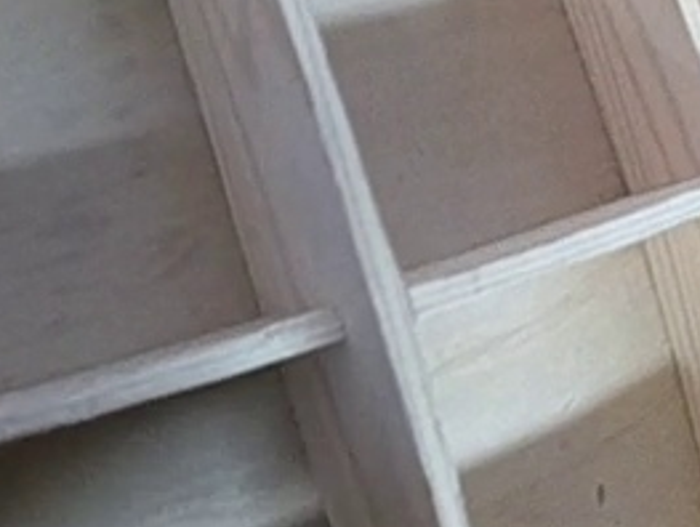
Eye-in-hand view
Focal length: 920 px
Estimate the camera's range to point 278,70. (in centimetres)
11.0 centimetres, roughly.
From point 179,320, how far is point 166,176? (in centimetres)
About 2.3 centimetres, straight-line.
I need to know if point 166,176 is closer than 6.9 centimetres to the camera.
No.
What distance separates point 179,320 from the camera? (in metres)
Its depth is about 0.143 metres.
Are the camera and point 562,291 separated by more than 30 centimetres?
No.
